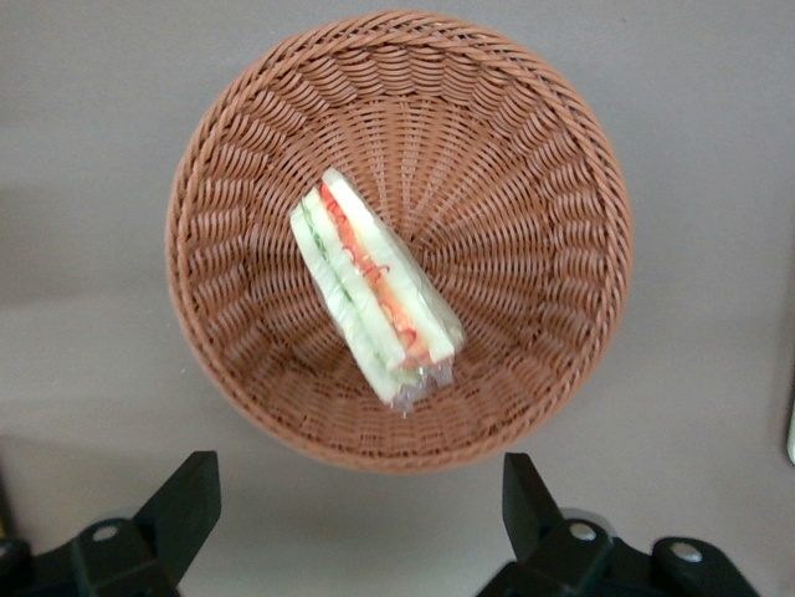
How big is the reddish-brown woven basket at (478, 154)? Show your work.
True size ≈ 28.6 cm
Opposite edges: (197, 128), (599, 354)
Size in pixels = √((599 - 197)² + (354 - 128)²) = 461 px
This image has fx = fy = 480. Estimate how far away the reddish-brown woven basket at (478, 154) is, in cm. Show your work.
Depth = focal length × true size / size in pixels = 480 × 28.6 / 461 = 29.8 cm
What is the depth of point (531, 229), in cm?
33.6
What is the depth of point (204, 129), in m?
0.278
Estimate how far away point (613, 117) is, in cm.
33.2
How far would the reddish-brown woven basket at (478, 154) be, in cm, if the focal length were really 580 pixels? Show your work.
Depth = focal length × true size / size in pixels = 580 × 28.6 / 461 = 36.0 cm
